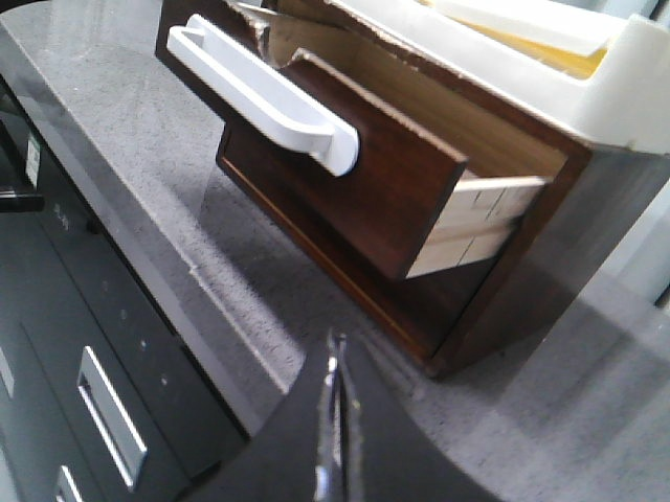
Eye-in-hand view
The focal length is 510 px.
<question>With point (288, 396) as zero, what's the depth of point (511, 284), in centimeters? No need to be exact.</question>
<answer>28 cm</answer>
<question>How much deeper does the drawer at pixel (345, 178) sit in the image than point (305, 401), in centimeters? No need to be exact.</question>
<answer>21 cm</answer>
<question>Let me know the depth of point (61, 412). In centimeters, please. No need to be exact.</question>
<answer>69 cm</answer>
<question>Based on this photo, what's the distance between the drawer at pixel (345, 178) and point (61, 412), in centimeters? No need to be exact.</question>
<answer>61 cm</answer>
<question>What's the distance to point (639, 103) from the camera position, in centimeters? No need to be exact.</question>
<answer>33 cm</answer>
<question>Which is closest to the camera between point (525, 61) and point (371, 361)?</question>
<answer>Point (371, 361)</answer>
